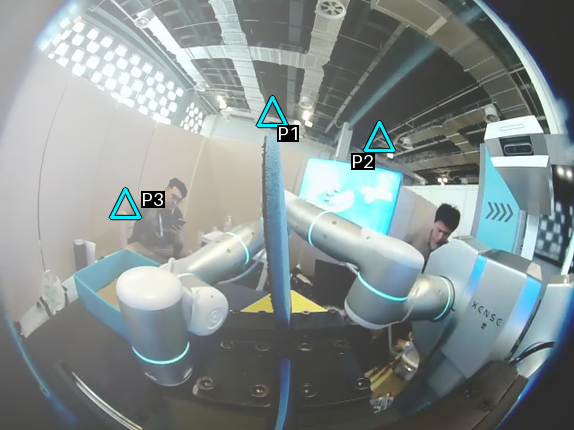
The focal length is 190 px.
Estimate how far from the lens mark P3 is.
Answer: 174 cm
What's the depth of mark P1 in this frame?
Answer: 635 cm
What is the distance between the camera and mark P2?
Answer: 558 cm
